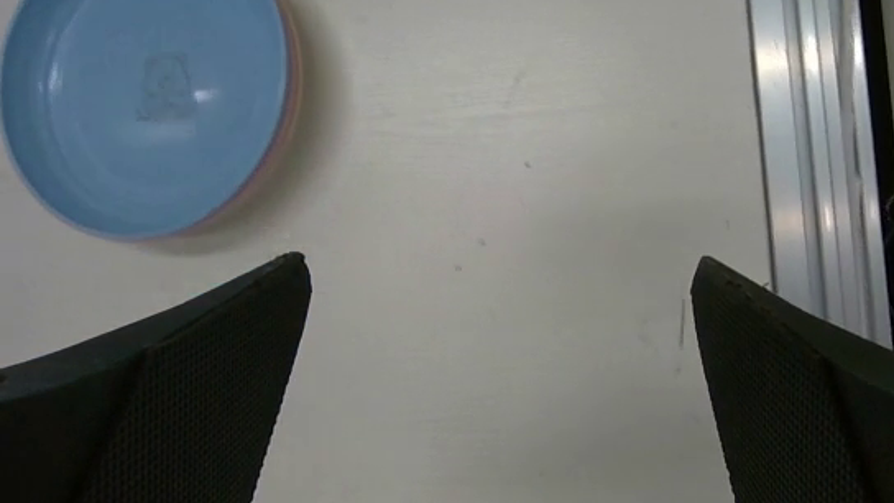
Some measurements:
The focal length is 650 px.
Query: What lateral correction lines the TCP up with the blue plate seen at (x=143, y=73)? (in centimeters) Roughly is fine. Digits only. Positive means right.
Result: -25
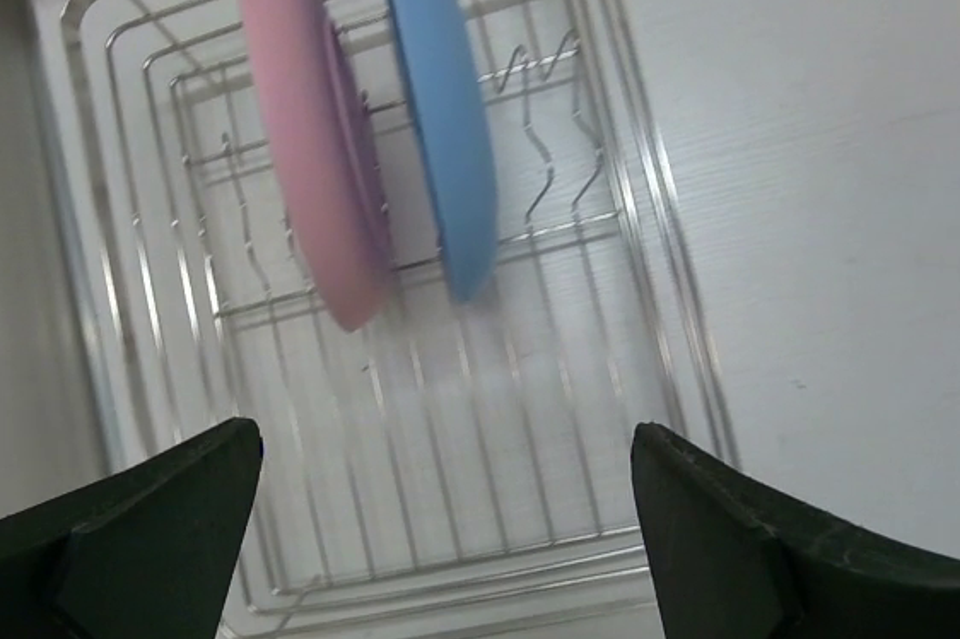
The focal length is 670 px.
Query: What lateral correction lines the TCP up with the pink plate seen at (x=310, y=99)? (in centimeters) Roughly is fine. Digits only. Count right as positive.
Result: -6
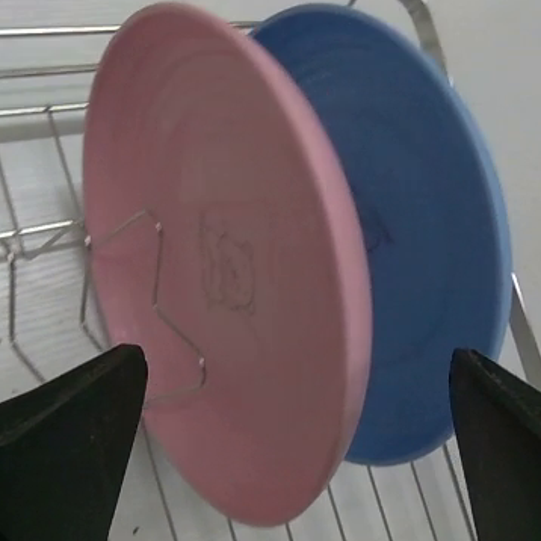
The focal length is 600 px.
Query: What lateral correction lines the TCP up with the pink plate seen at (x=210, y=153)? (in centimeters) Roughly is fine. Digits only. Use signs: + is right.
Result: -3
